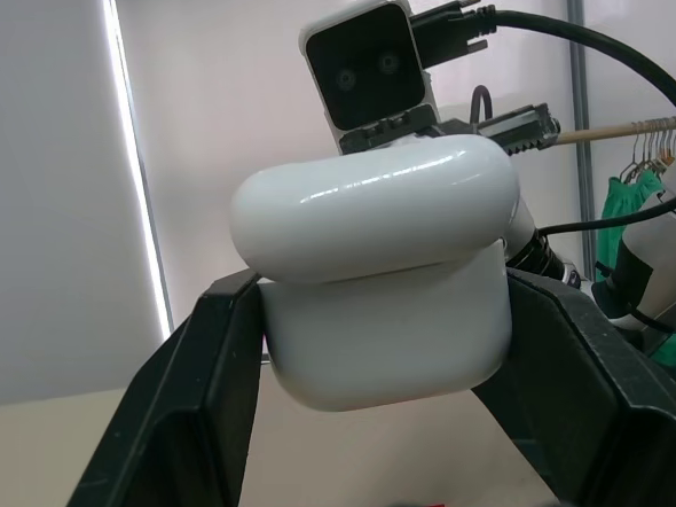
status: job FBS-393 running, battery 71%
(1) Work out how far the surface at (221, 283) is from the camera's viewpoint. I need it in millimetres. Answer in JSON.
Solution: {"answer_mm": 92}
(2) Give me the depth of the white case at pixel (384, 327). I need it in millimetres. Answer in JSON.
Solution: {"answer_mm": 88}
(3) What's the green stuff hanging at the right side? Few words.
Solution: Green clothing on hangers
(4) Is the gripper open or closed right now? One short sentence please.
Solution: The gripper is partly open, with its jaws on either side of a white object.
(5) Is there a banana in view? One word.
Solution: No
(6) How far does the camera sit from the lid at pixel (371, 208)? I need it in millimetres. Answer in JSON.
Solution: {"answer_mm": 75}
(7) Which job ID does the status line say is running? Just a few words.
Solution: FBS-393
